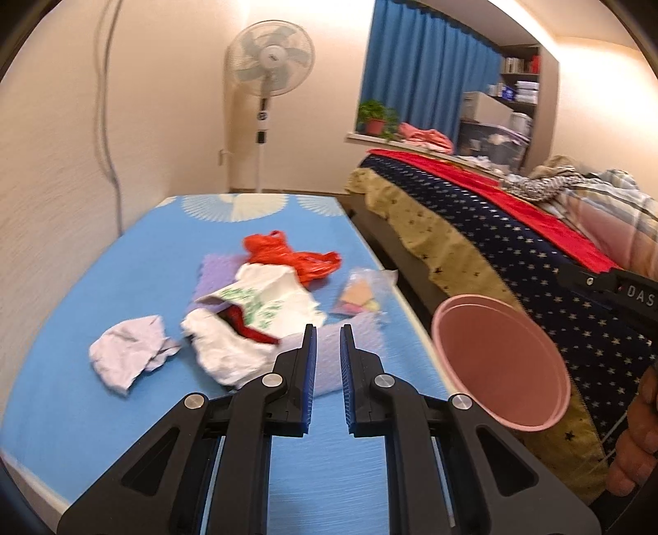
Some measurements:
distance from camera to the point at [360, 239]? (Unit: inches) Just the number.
17.4
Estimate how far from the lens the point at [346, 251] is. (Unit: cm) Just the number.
41.5
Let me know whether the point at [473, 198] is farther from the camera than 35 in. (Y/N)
N
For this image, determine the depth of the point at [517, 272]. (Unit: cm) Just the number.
36.6
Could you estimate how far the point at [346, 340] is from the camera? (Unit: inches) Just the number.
4.2
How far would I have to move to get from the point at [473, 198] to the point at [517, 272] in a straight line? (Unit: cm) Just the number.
21.0
